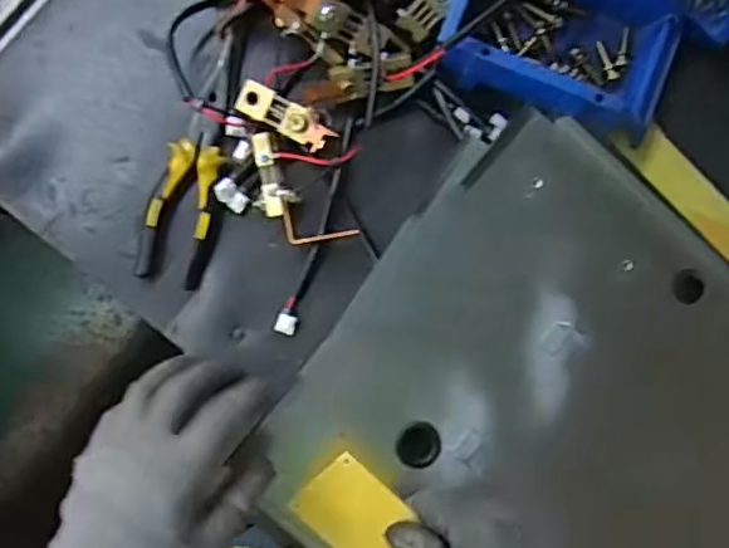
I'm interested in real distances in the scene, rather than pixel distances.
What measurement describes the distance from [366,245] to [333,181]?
5.6 cm

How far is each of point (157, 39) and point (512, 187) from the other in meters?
0.303

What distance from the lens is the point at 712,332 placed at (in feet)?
1.723

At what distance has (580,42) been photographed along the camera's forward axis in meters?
0.588

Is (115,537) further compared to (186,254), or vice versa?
(186,254)

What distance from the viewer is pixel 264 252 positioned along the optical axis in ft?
1.888

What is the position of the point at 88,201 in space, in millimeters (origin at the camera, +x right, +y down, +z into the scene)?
(-214, -56, 568)

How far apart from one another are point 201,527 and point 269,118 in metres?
0.308

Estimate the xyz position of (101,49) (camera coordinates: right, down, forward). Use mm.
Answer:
(-205, -175, 572)

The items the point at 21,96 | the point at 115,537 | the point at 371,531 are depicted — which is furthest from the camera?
the point at 21,96

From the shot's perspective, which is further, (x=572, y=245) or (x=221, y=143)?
(x=221, y=143)

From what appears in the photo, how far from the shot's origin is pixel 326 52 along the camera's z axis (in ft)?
1.866

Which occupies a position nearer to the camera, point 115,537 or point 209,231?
point 115,537

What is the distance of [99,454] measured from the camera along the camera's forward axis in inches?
15.62

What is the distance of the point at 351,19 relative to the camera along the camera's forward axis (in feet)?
1.772

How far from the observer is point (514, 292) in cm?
48.8

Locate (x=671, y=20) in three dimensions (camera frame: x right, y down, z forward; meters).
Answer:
(0.235, -0.194, 0.561)

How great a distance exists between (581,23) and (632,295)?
0.762 ft

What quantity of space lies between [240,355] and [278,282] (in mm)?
64

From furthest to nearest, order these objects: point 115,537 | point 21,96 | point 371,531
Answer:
point 21,96 > point 371,531 > point 115,537

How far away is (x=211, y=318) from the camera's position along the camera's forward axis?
1.885 feet

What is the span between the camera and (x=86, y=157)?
570 mm

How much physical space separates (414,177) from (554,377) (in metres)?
0.192
